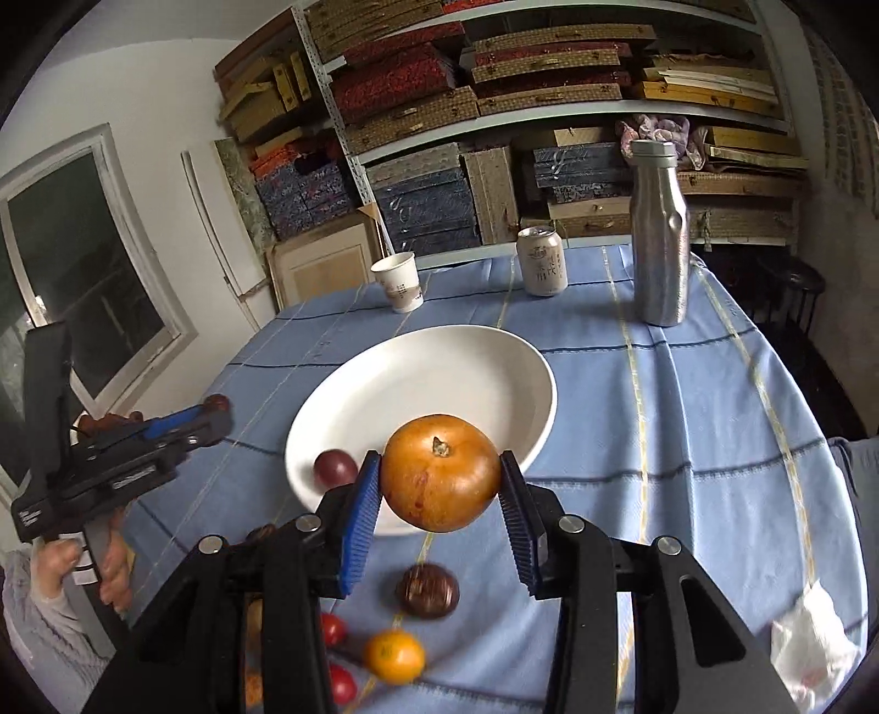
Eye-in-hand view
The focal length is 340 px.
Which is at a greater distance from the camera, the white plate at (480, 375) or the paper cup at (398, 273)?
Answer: paper cup
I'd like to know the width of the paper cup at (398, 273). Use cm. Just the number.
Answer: 5.8
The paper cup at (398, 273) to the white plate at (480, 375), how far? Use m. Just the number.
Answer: 0.238
